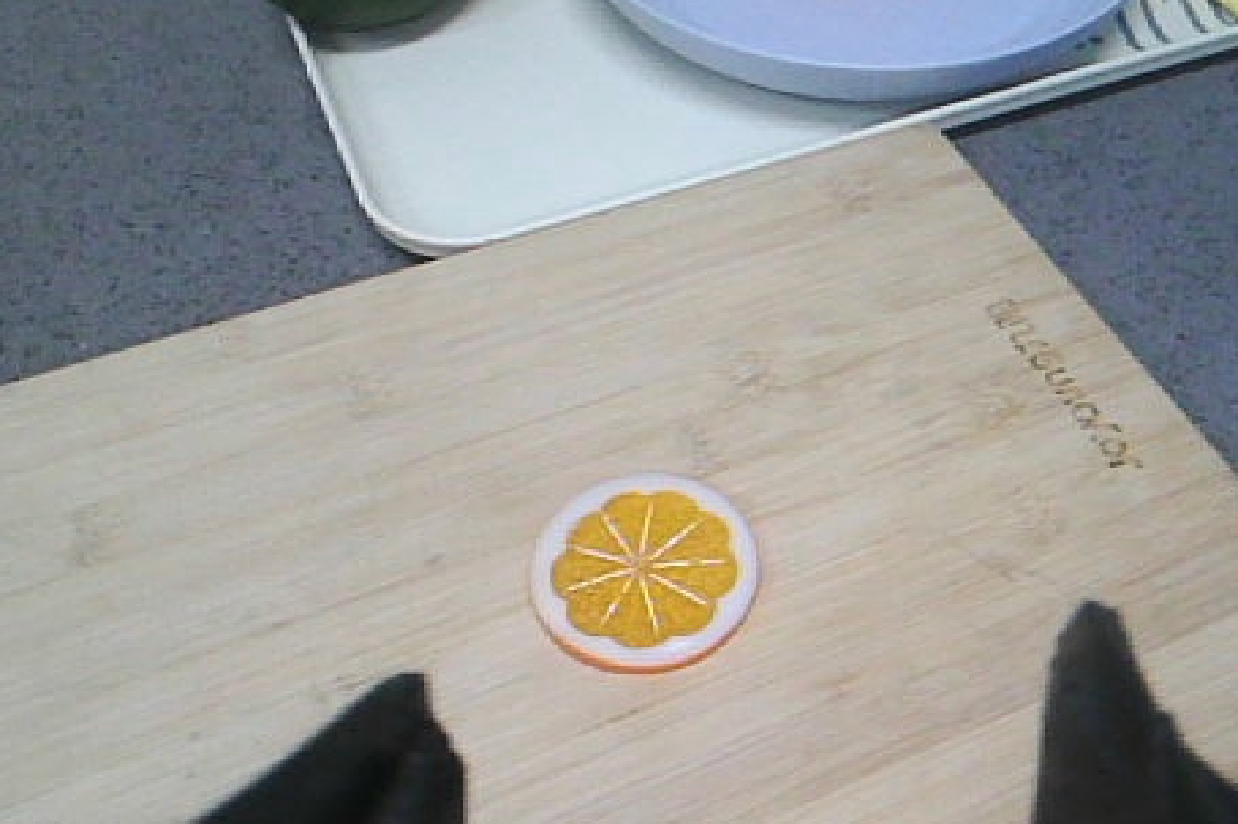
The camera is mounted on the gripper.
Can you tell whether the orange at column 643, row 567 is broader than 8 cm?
No.

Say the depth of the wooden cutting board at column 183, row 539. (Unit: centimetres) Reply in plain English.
The wooden cutting board at column 183, row 539 appears at a camera distance of 33.8 cm.

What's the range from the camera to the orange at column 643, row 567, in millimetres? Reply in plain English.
Seen from the camera, the orange at column 643, row 567 lies at a depth of 333 mm.

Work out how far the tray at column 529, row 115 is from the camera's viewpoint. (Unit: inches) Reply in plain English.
The tray at column 529, row 115 is at a depth of 18.5 in.

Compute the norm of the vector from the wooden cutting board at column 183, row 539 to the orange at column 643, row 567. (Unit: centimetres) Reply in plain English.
The distance from the wooden cutting board at column 183, row 539 to the orange at column 643, row 567 is 11.6 cm.

